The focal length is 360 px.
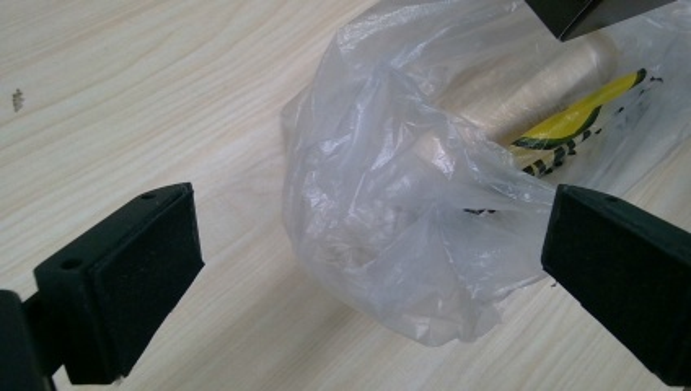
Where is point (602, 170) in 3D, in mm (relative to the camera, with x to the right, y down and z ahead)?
(179, -18, 245)

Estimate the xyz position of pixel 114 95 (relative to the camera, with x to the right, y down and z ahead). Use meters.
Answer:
(-0.145, -0.063, 0.220)

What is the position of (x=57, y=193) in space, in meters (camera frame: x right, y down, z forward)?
(-0.160, -0.002, 0.195)

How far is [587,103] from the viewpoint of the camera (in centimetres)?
20.7

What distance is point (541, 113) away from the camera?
254 mm

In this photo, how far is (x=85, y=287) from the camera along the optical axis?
0.057 metres

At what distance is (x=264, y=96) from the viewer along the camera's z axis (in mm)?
233

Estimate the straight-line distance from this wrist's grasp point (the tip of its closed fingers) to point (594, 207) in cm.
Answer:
5.6

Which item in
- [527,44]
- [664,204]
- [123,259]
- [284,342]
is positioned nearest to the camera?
[123,259]

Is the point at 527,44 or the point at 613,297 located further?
the point at 527,44

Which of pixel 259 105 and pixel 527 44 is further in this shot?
pixel 527 44

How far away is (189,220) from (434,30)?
251 millimetres

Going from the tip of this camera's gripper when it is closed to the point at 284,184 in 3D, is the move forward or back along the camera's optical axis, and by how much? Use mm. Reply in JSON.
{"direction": "forward", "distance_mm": 98}

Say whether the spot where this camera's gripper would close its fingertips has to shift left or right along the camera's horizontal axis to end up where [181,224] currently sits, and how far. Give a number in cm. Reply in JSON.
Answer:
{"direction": "left", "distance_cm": 4.9}

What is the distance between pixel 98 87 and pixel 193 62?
0.194ft

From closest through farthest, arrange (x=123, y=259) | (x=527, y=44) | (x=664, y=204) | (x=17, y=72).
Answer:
(x=123, y=259) < (x=17, y=72) < (x=664, y=204) < (x=527, y=44)

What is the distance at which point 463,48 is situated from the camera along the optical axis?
0.270 metres

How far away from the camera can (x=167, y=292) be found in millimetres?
79

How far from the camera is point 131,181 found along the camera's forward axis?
0.663ft

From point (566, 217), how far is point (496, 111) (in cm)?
18.4

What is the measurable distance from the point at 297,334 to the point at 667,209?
26.4 centimetres

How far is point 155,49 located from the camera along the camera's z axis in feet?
0.772

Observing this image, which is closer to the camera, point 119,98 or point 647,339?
point 647,339

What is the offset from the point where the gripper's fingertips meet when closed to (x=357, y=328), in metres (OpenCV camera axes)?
(-0.003, 0.069, 0.079)

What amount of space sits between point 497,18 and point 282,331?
285 mm

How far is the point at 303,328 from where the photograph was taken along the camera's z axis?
0.613ft

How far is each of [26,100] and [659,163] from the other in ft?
1.396
